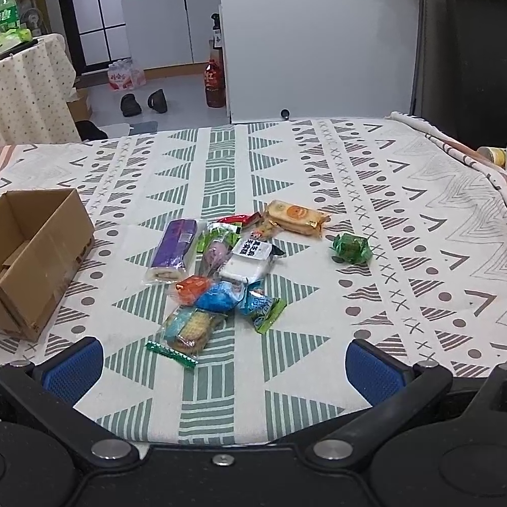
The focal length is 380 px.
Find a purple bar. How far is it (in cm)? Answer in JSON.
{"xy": [175, 243], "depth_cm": 50.1}
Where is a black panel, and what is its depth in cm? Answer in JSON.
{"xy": [501, 68], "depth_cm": 61.9}
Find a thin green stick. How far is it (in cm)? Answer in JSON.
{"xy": [171, 354], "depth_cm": 39.1}
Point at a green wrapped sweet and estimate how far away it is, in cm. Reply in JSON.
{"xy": [352, 248], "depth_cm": 45.7}
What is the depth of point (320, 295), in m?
0.433
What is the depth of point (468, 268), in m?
0.430
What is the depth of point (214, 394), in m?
0.357
